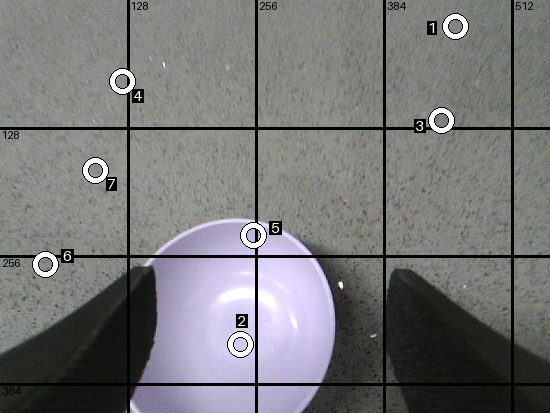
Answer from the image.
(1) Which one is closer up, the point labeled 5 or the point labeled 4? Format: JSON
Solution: {"result": "point labeled 5"}
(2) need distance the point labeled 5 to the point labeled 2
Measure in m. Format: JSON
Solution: {"result_m": 0.076}
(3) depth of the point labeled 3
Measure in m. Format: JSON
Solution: {"result_m": 0.364}
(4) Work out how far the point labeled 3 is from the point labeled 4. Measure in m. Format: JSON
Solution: {"result_m": 0.325}
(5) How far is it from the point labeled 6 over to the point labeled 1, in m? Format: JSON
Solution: {"result_m": 0.437}
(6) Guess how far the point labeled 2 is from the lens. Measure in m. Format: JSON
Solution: {"result_m": 0.292}
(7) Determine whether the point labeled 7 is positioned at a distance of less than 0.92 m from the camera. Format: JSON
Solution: {"result": true}
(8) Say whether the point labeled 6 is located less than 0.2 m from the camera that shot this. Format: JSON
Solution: {"result": false}
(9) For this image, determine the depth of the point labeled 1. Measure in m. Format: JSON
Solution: {"result_m": 0.421}
